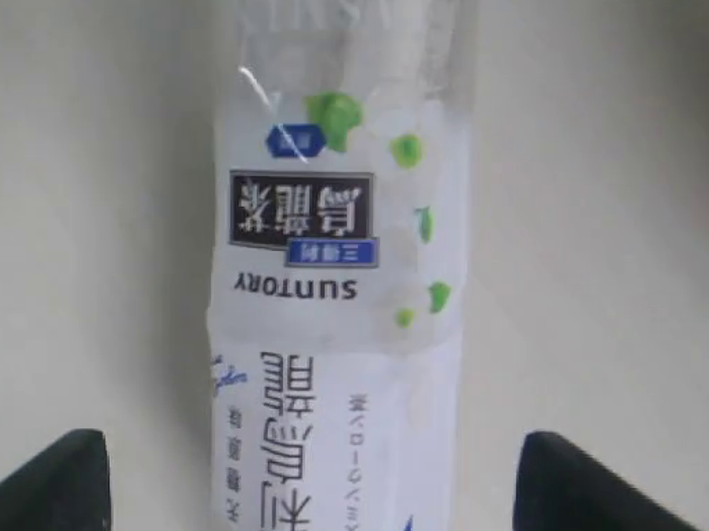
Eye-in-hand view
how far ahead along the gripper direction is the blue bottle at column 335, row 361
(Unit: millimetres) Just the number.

26

